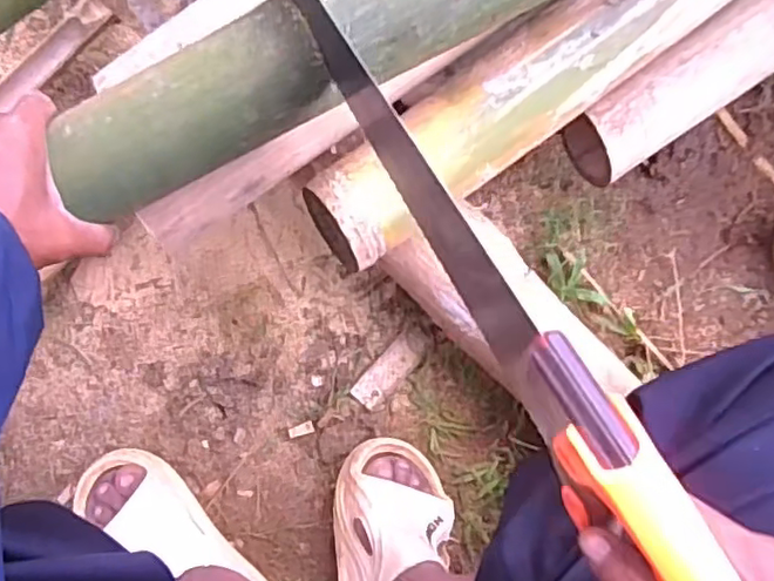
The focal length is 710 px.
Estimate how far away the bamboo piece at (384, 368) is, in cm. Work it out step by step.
Edges: (423, 332), (358, 403)
True span ~ 10.0 cm
Span in pixels = sqrt((423 - 358)**2 + (403 - 332)**2) = 96 px
Distance = focal length * true span / span in pixels = 710 * 10.0 / 96 = 74.0 cm
